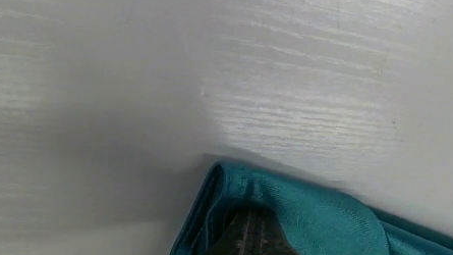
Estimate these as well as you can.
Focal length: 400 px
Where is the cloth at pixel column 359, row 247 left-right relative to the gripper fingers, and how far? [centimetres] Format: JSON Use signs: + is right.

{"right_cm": 4.3}

